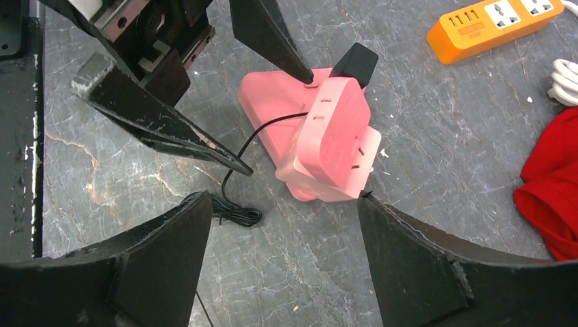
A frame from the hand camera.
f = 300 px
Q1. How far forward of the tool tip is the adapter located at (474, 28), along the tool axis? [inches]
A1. It's 10.0 in.

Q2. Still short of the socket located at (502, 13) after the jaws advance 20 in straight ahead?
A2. no

